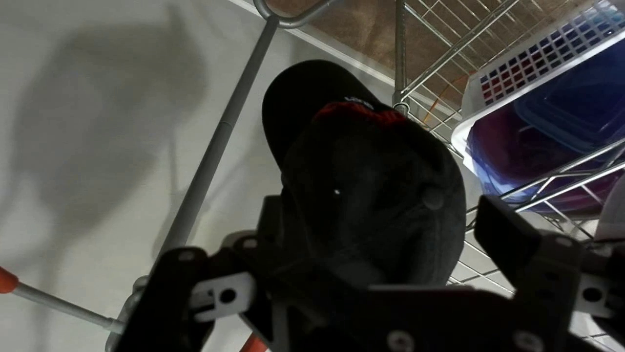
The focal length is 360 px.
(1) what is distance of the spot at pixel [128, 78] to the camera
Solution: about 802 mm
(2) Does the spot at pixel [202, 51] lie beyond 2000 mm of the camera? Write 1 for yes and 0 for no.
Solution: 0
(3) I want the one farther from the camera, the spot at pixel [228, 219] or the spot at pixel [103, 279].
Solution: the spot at pixel [228, 219]
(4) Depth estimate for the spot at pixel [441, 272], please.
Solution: about 222 mm
